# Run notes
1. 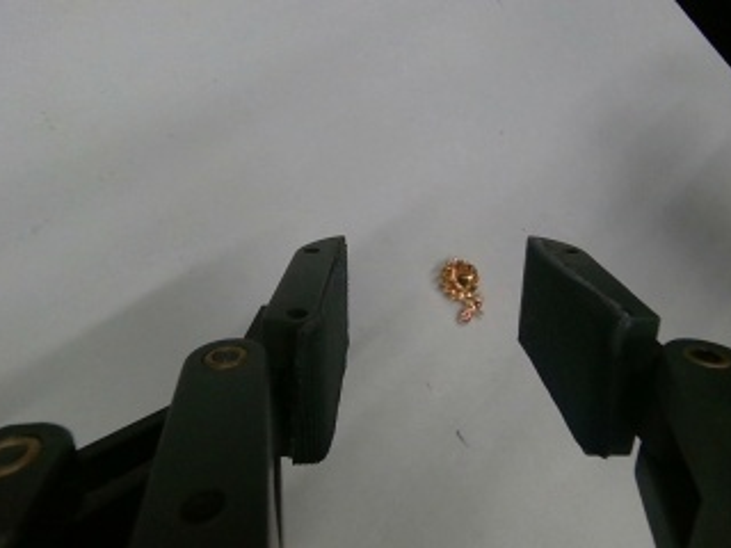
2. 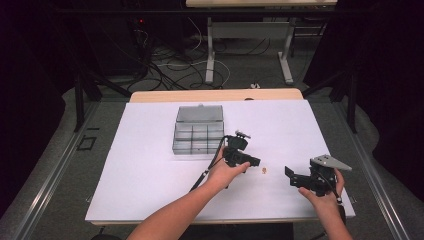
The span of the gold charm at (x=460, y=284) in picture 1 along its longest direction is 2.2 cm.
